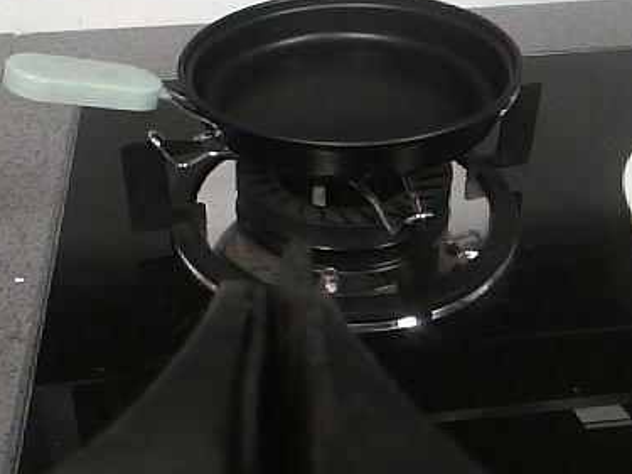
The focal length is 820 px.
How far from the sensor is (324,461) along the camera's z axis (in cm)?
7.8

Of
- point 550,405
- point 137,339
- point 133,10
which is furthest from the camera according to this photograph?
point 133,10

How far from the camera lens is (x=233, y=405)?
85mm

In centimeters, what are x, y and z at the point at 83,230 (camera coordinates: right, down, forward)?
(-12.2, -0.3, 43.1)

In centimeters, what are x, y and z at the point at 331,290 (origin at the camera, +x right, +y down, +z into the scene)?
(0.7, 2.4, 38.0)

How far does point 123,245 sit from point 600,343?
230mm

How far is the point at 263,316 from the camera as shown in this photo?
0.112 metres

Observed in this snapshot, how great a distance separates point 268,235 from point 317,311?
0.957 feet

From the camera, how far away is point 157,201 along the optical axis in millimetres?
397

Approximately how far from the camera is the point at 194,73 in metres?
0.398

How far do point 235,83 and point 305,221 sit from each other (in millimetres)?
89

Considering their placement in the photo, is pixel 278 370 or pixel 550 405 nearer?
pixel 278 370

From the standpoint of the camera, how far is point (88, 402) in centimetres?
34.2

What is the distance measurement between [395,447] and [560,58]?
56.7 cm

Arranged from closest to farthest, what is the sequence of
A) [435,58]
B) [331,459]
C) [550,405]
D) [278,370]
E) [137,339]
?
1. [331,459]
2. [278,370]
3. [550,405]
4. [137,339]
5. [435,58]

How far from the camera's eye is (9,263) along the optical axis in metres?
0.413

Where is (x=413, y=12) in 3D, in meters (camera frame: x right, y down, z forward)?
(0.054, -0.123, 0.448)

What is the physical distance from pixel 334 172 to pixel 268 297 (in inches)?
8.83

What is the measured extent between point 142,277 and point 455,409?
160 millimetres

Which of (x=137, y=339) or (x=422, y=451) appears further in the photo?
(x=137, y=339)

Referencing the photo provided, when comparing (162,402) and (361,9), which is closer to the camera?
(162,402)

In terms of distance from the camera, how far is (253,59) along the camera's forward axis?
17.15 inches

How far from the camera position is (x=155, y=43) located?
61.9 centimetres
